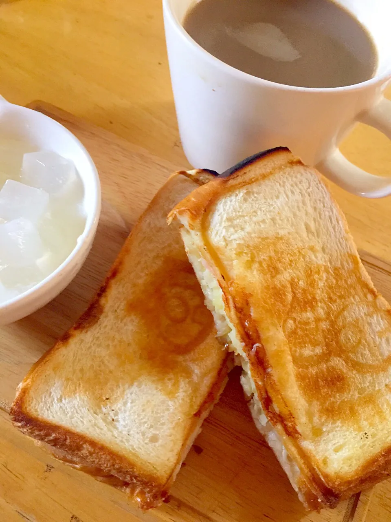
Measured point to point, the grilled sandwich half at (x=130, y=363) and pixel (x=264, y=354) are 4.6 cm apart.
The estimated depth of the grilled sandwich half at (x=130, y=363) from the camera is 21.2 cm.
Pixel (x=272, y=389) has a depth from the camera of 19.6 cm.
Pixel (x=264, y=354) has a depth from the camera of 19.7 cm.
